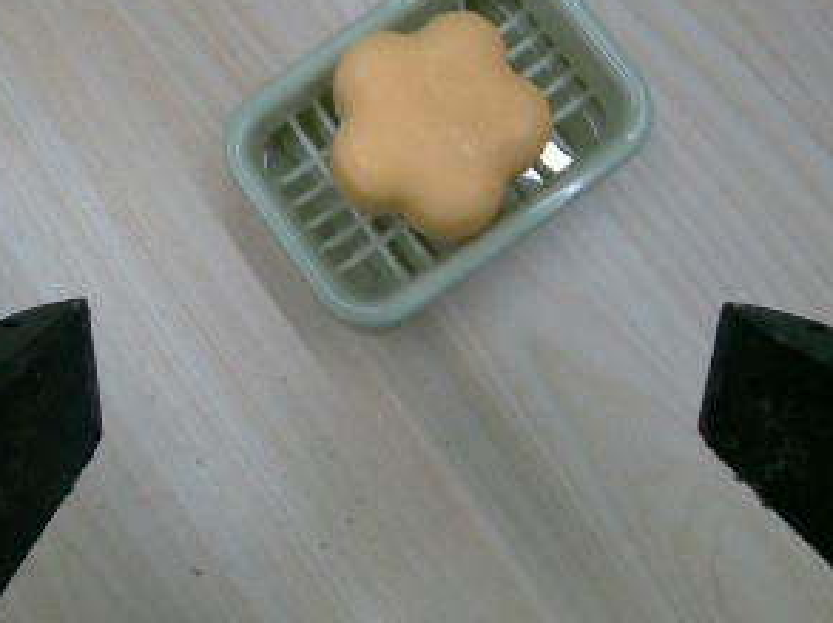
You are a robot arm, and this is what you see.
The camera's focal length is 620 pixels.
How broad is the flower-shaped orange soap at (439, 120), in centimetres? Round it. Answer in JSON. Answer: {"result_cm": 6}
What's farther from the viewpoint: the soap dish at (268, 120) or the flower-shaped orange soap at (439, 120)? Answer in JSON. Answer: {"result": "soap dish"}
